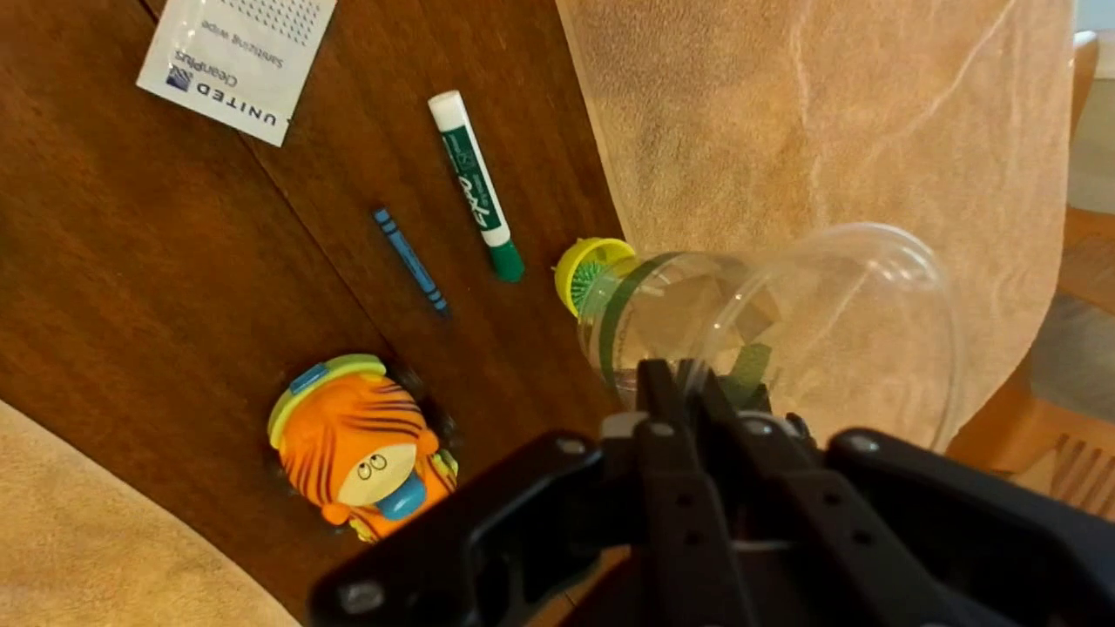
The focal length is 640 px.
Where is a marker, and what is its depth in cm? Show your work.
Location: (447, 105)
Edges: (441, 93), (517, 281)
Size in pixels = √((517 − 441)² + (281 − 93)²) = 203 px
True size ≈ 12.1 cm
Depth = focal length × true size ÷ size in pixels = 640 × 12.1 ÷ 203 = 38.1 cm
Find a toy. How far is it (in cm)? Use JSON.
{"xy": [369, 467], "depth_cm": 34.1}
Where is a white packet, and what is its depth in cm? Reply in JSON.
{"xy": [233, 46], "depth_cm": 30.3}
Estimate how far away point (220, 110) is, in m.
0.307
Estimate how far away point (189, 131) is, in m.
0.307
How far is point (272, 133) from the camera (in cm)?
32.1
